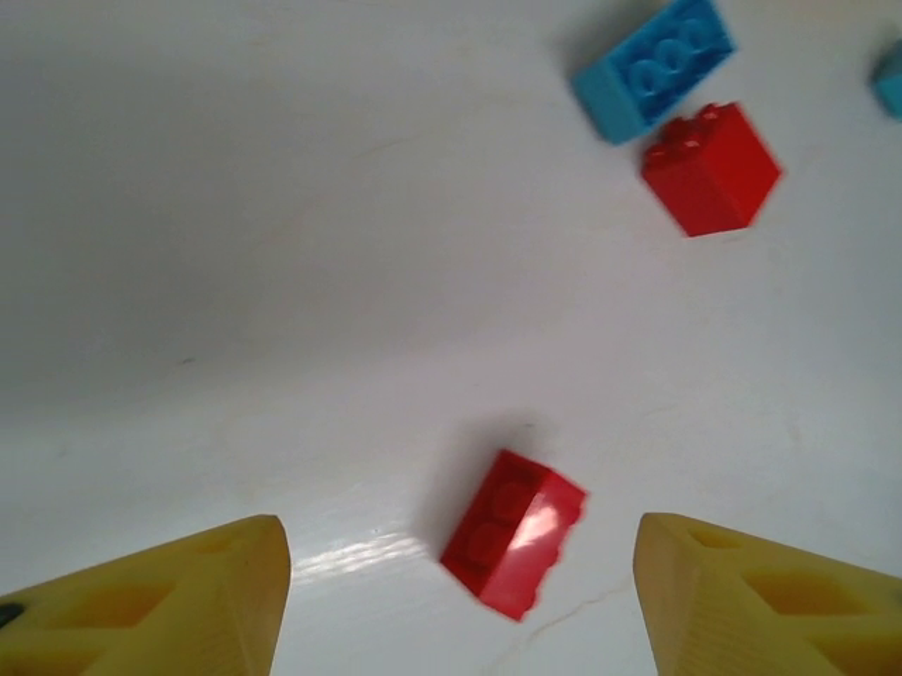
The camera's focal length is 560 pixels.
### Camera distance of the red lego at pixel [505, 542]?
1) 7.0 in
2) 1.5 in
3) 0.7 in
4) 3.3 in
1) 7.0 in

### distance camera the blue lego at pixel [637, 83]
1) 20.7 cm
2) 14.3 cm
1) 20.7 cm

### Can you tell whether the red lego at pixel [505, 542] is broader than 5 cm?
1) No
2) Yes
1) No

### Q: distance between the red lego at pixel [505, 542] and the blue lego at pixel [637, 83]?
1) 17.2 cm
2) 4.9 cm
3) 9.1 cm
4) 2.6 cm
1) 17.2 cm

